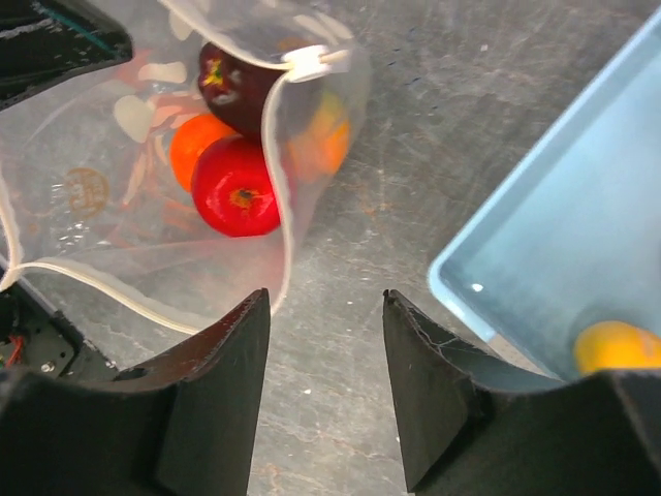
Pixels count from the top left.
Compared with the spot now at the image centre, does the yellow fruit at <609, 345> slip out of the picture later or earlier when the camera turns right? Later
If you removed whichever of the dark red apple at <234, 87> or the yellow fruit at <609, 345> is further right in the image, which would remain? The dark red apple
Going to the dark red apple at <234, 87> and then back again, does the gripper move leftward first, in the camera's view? Yes
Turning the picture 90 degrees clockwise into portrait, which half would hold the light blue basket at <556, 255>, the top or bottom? Bottom
